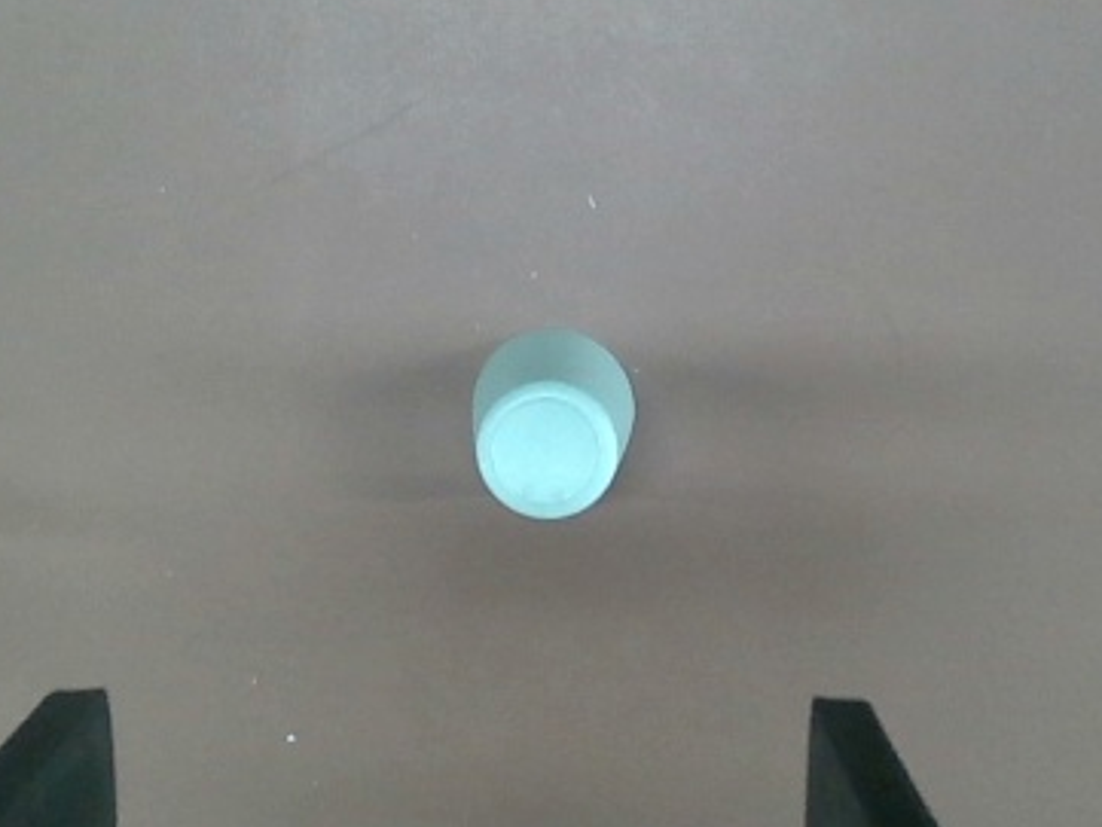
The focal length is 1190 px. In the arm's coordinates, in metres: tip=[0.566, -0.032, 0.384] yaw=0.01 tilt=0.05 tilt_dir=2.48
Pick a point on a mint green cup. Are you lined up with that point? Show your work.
Mint green cup: pixel (554, 392)
Going straight down, the gripper lands at: (545, 382)
Gap right in the picture ≈ 0.003 m
Gap up in the picture ≈ -0.003 m
Picture right, in the arm's axes = (cos(yaw), sin(yaw)) = (cos(0.01), sin(0.01)) = (1.000, 0.010)
Picture up, in the arm's axes = (-sin(yaw), cos(yaw)) = (-0.010, 1.000)
Move = gap right × picture right + gap up × picture up = 0.003 × (1.000, 0.010) + (-0.003) × (-0.010, 1.000) = (0.003, -0.003) m
Target = tip + move = (0.566, -0.032) + (0.003, -0.003) = (0.569, -0.035) m
Length of the move = √(0.003² + (-0.003)²) = 0.004 m
Lined up (within 0.02 m)? 0.004 < 0.02, so yes
